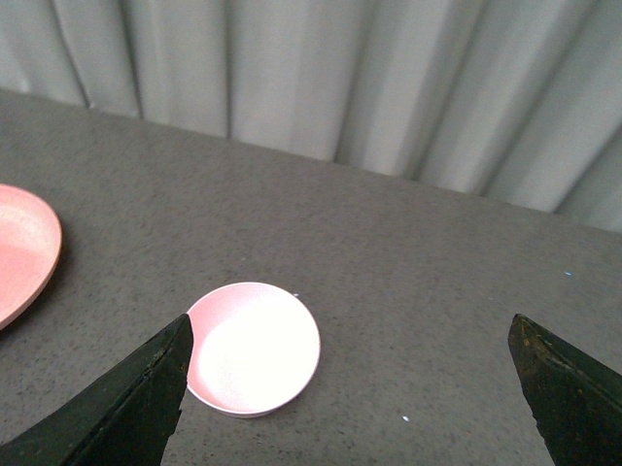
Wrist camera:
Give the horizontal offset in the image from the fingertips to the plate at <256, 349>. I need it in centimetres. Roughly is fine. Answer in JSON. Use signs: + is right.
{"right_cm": -6}
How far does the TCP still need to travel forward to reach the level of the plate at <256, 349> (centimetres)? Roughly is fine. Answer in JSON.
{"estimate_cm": 19}
